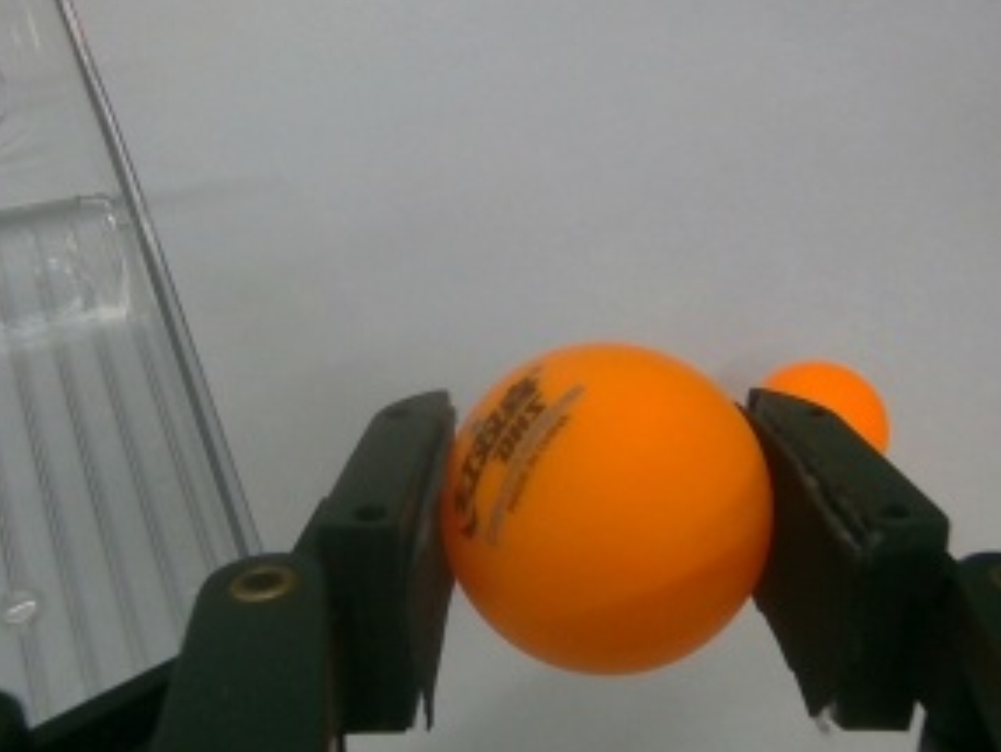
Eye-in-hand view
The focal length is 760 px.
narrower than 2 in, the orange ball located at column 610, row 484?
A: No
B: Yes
B

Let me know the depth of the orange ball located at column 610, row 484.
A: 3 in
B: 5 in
A

